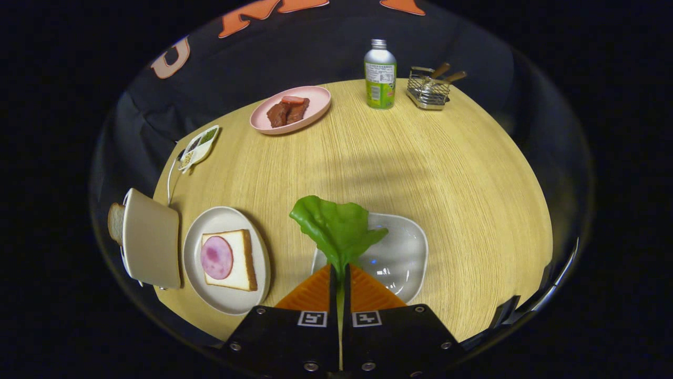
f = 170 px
What's the z-distance of pixel (x=245, y=212) from the camera? Use millimetres. Digits only. 261
What's the z-distance of pixel (x=386, y=200) from the camera? Use millimetres. Digits only. 235
What's the z-distance of pixel (x=356, y=95) from the camera? Use millimetres. Digits only. 366
What's the z-distance of pixel (x=323, y=104) from the camera? Use millimetres. Digits only. 348
What's the z-distance of pixel (x=224, y=110) from the camera? Use millimetres. Digits only. 544
What's the z-distance of pixel (x=432, y=181) from the camera? Use millimetres. Digits only. 234
At what distance from the camera does pixel (x=383, y=251) appear? Use millimetres. Digits only. 197
